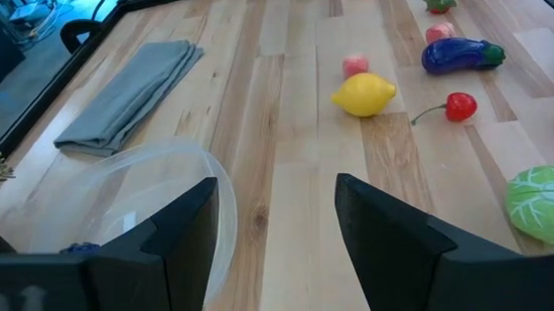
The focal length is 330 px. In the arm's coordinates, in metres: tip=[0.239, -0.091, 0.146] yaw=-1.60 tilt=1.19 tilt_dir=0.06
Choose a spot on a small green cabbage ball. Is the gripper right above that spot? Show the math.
Small green cabbage ball: at (536, 188)
Going straight down, the gripper lands: below the image
Gap right in the image ≈ 0.157 m
Gap up in the image ≈ 0.064 m
Image right, in the arm's axes = (cos(yaw), sin(yaw)) = (cos(-1.60), sin(-1.60)) = (-0.029, -1.000)
Image up, in the arm's axes = (-sin(yaw), cos(yaw)) = (1.000, -0.029)
Move = gap right × image right + gap up × image up = 0.157 × (-0.029, -1.000) + 0.064 × (1.000, -0.029) = (0.059, -0.159) m
Goal = tip + move = (0.239, -0.091) + (0.059, -0.159) = (0.298, -0.250) m
Distance to move = √(0.059² + (-0.159)²) = 0.170 m
Lined up (within 0.02 m)? 0.170 ≥ 0.02, so no
